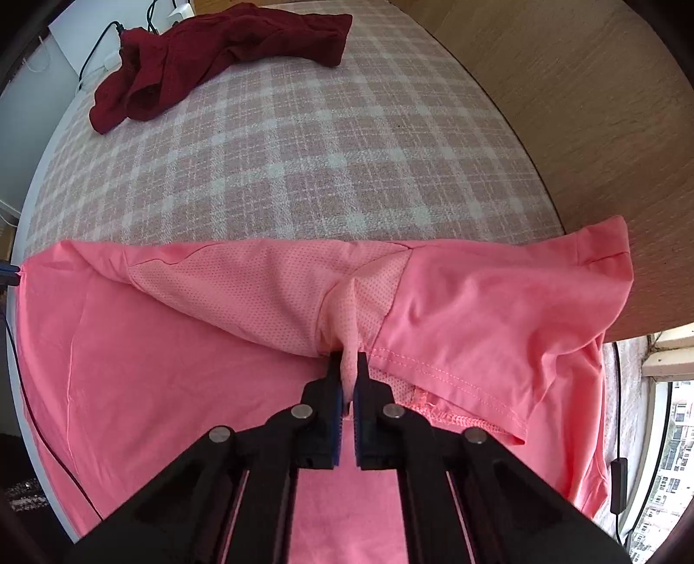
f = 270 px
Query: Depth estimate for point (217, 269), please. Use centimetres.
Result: 11.9 cm.
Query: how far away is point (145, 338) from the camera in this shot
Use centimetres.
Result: 11.7 cm.
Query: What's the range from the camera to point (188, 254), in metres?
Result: 0.121 m.
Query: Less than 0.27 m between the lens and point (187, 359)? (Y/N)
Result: Y.
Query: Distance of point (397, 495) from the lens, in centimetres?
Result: 10.8 cm.
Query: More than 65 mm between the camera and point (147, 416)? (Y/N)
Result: Y.
